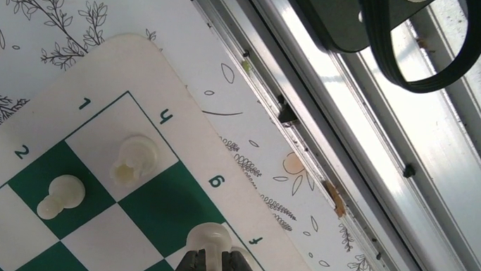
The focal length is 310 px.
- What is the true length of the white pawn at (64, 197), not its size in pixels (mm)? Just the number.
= 22
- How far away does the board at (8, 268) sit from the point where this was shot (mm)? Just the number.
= 156
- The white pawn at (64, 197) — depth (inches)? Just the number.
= 5.2
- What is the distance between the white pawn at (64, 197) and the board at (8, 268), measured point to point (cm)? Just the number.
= 6.1
